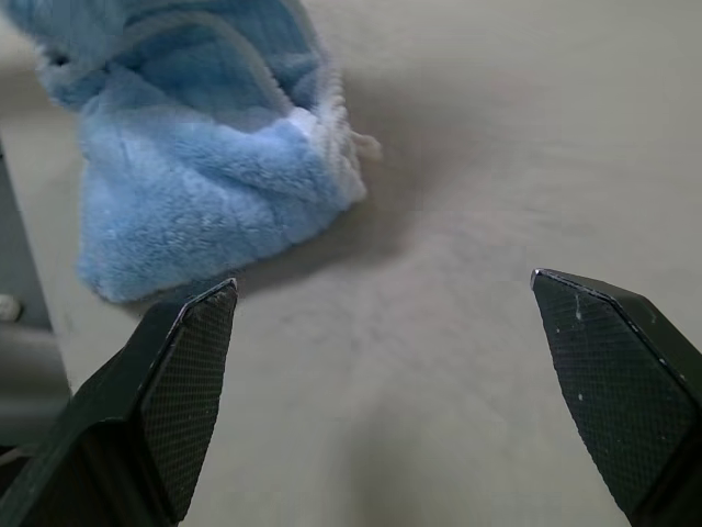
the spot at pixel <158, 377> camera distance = 6.2 centimetres
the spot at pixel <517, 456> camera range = 12.3 centimetres
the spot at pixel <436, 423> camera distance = 13.1 centimetres
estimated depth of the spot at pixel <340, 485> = 12.1 centimetres
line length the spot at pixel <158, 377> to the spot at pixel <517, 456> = 10.5 centimetres
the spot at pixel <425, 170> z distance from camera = 19.9 centimetres
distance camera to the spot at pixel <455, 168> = 19.9 centimetres
